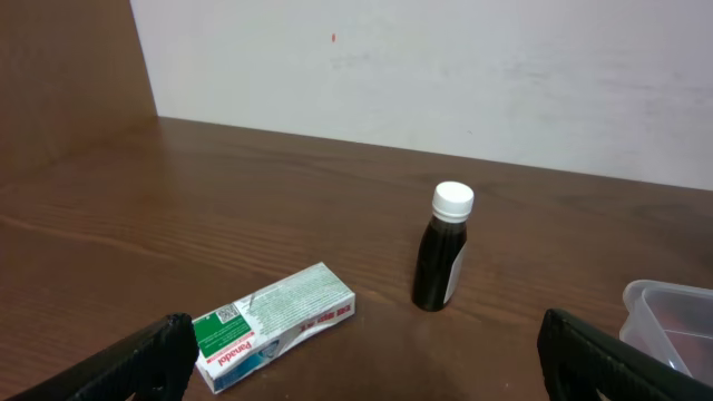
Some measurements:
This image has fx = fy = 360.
(1) Which border of the image, left or right, is farther from the container seen at (682, 334)?
Solution: left
(2) To slide the container seen at (682, 334) away from the centre of the photo, which side of it should I push, right or left?
Solution: left
